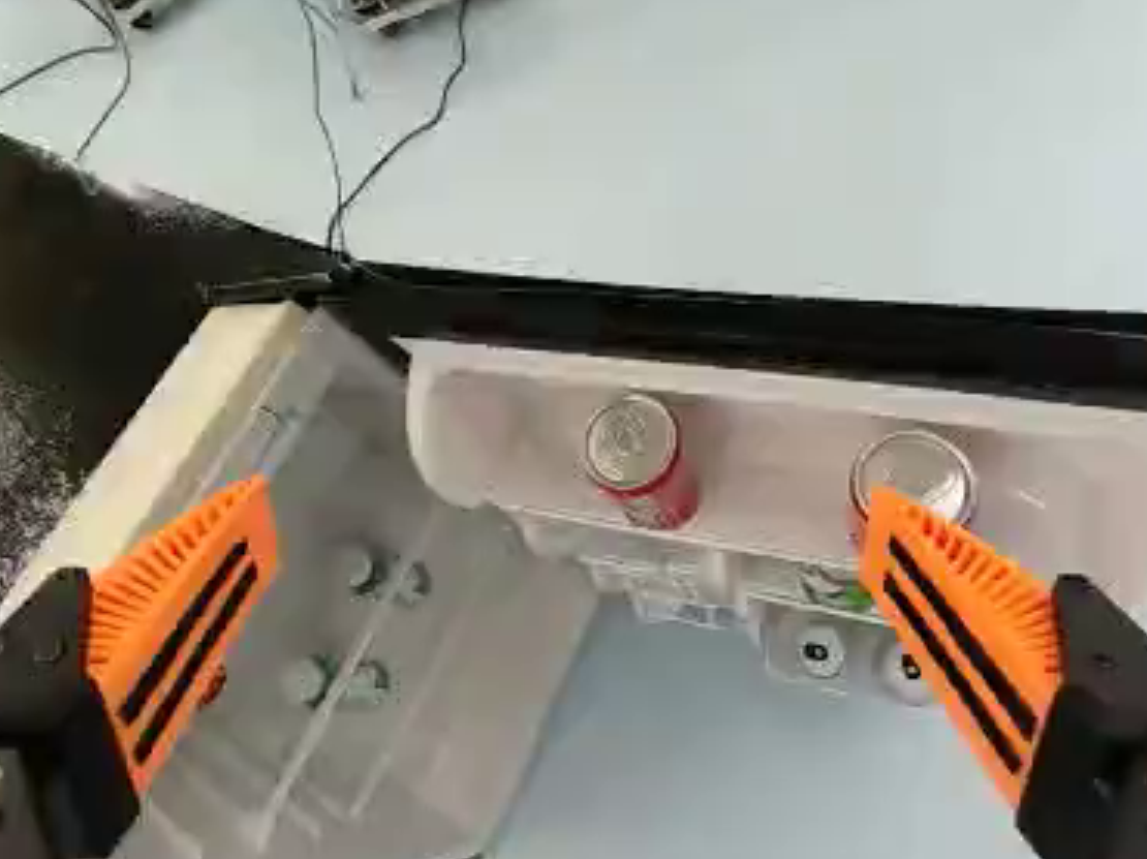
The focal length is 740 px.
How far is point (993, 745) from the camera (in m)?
0.128
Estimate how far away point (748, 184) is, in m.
1.327
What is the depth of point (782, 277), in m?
1.230
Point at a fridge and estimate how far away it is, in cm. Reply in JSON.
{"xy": [413, 407], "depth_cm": 41.5}
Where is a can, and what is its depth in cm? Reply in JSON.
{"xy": [633, 454], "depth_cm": 39.4}
